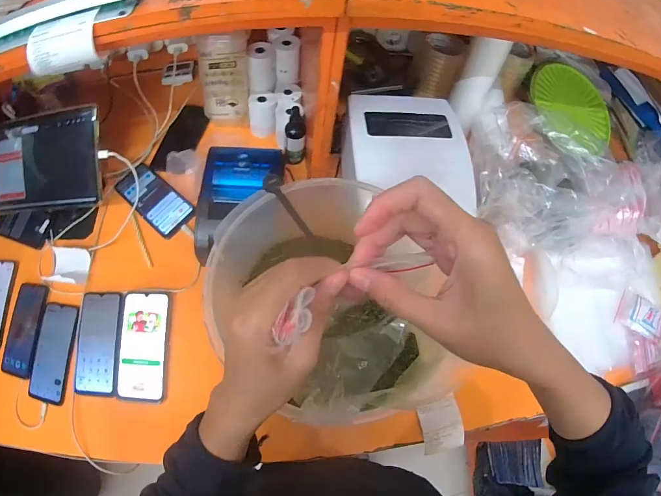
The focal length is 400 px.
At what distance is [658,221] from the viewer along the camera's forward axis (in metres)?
0.59

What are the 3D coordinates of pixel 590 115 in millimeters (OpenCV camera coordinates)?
(629, -321, 784)

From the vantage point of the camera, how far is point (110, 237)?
2.010ft

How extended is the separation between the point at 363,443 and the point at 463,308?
1.283ft

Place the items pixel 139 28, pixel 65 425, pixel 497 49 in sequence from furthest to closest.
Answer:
1. pixel 497 49
2. pixel 65 425
3. pixel 139 28

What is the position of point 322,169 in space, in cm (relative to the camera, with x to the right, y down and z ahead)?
(-1.3, -11.9, 60.4)

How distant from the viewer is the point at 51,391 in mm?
484

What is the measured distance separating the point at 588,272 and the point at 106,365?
2.636 ft

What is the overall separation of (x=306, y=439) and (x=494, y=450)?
826 millimetres

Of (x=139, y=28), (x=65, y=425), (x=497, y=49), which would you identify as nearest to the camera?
(x=139, y=28)

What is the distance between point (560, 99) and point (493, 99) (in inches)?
9.36

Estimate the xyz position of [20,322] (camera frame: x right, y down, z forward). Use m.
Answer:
(-0.524, 0.124, 0.522)

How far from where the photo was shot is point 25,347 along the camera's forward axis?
1.658ft

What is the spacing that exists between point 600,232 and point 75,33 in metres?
0.86

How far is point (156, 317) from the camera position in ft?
1.83

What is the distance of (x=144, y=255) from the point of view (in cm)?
60.1

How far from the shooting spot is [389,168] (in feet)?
1.73

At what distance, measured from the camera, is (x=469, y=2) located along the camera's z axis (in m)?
0.35

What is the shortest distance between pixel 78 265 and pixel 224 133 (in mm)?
358

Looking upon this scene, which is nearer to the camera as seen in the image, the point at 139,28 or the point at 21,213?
the point at 139,28

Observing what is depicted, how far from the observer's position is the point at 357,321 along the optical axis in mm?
259

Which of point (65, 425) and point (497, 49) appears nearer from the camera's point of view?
point (65, 425)
